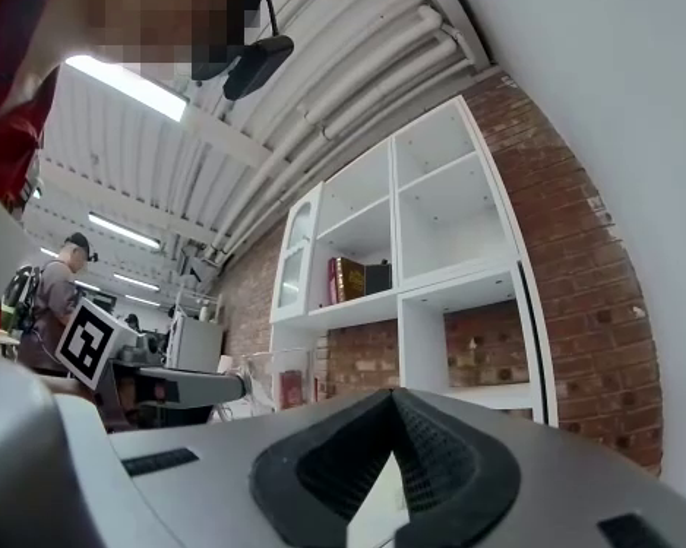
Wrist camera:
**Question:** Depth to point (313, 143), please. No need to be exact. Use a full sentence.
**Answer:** The estimated depth of point (313, 143) from the camera is 1.53 m.

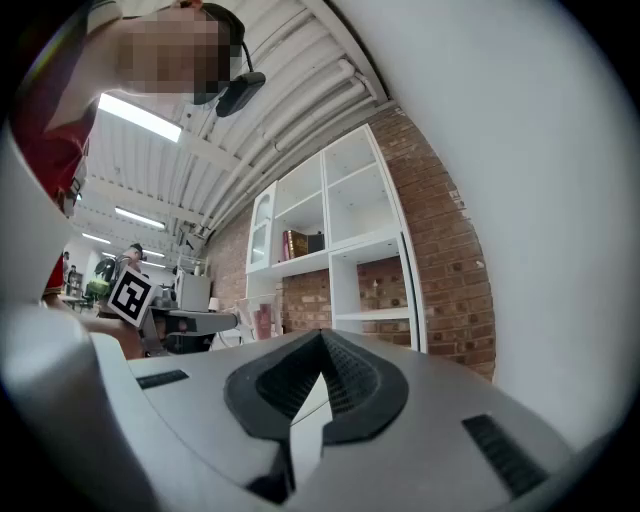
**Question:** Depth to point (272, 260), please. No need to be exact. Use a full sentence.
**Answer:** The estimated depth of point (272, 260) from the camera is 0.87 m.

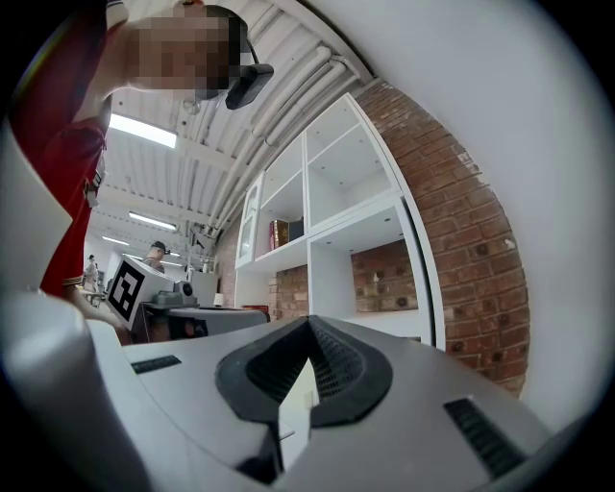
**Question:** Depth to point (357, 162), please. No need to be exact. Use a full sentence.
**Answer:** The estimated depth of point (357, 162) from the camera is 0.54 m.

